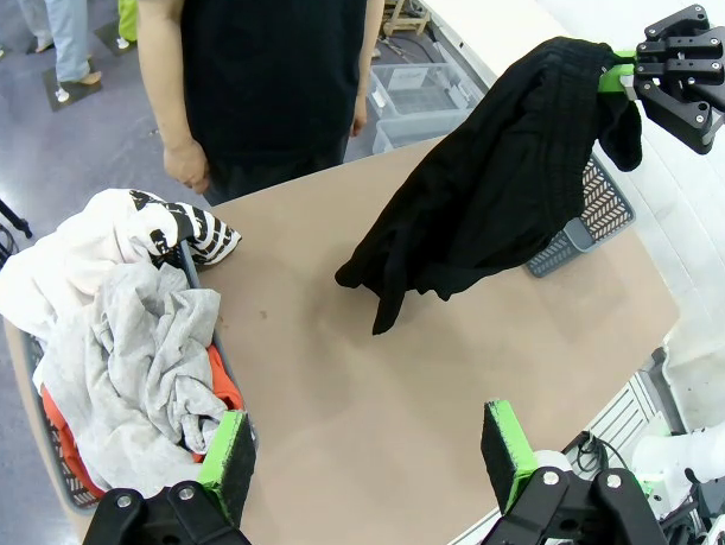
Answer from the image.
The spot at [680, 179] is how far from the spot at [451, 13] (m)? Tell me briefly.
approx 1.259 metres
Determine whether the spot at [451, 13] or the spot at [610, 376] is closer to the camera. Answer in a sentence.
It's the spot at [610, 376].
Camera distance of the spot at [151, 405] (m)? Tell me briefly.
About 0.348 metres.
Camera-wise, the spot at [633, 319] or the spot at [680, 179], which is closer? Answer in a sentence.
It looks like the spot at [633, 319] is nearer.
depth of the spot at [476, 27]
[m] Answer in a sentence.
The spot at [476, 27] sits about 1.055 metres away.
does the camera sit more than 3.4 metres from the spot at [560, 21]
No
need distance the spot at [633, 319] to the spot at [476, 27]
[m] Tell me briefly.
Straight line: 0.878 metres.
